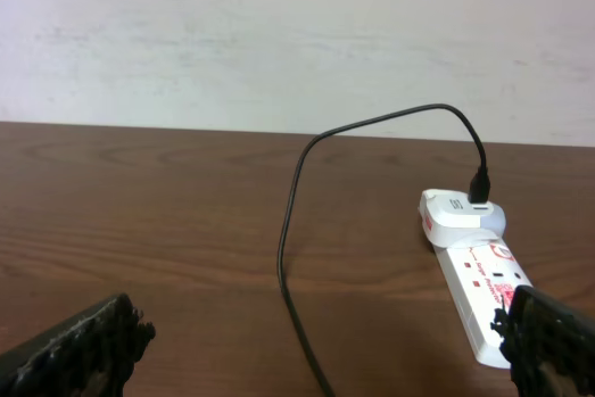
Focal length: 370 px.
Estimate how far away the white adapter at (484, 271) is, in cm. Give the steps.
Physical size: about 6.6 cm
Edge pixels: (448, 286), (515, 259)
Size in the image = sqrt((515 - 448)^2 + (286 - 259)^2) = 72 px
Distance from the camera = focal length * physical size / size in the image = 370 * 6.6 / 72 = 33.9 cm
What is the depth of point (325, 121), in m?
0.615
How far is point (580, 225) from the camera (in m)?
0.414
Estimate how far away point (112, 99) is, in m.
0.603
